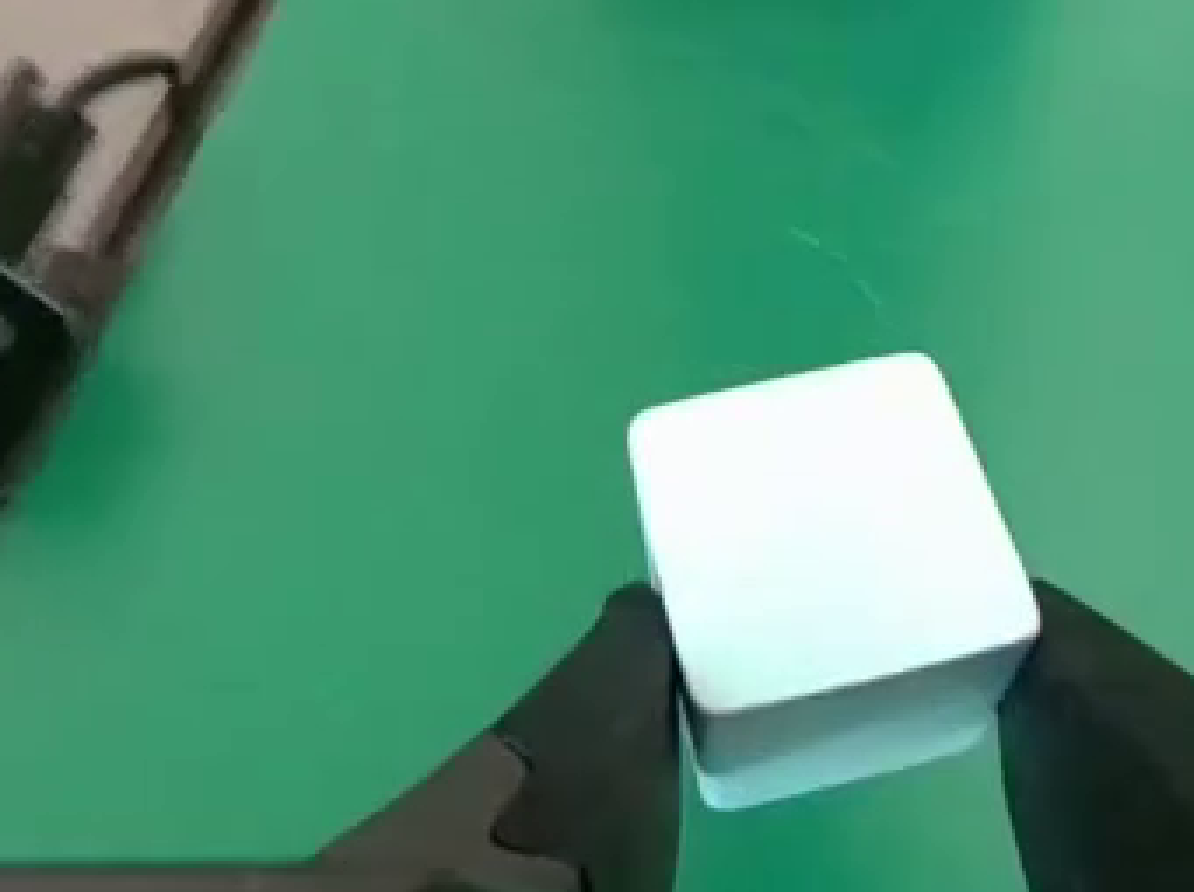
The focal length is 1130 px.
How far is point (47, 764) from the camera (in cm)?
21.3
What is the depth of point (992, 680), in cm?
9.5
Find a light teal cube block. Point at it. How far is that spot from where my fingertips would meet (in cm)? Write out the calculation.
Where the fingertips would meet: pixel (822, 633), depth ≈ 10.9 cm
Light teal cube block: pixel (835, 561), depth ≈ 9.4 cm
Forward = object depth - fingertip depth = 9.4 - 10.9 = -1.5 cm
Right of the fingertips ≈ 0.0 cm
Down from the fingertips ≈ -0.8 cm
Straight-line distance = √(forward² + right² + down²) = √((-1.5)² + 0.0² + (-0.8)²) = 1.7 cm
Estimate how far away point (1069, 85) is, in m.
0.25
